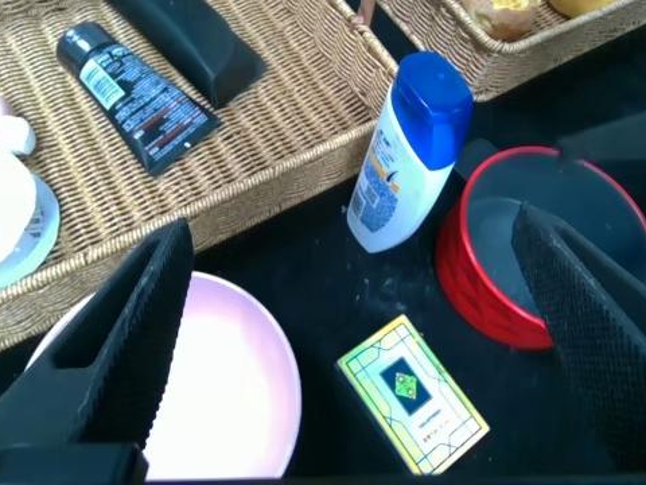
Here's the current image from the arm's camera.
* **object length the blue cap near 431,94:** 0.057 meters.
